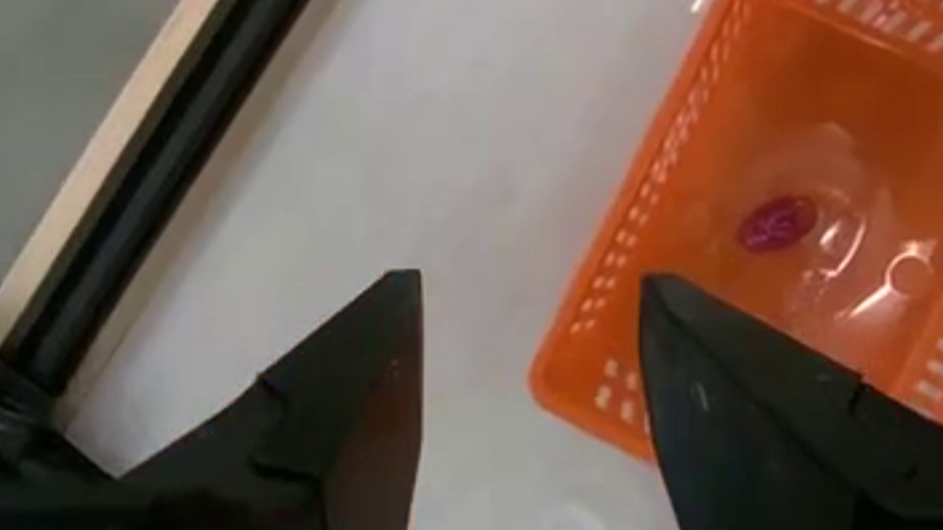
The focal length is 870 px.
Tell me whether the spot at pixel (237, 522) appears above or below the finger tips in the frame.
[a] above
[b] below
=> [b]
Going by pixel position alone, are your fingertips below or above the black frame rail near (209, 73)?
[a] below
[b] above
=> [a]
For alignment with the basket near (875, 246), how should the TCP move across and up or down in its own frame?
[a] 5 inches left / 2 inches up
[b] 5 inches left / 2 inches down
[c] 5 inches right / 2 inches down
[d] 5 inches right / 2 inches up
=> [c]
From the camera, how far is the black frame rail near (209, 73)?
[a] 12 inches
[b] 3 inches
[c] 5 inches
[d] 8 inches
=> [a]
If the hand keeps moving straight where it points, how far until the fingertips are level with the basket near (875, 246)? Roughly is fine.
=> 6 inches
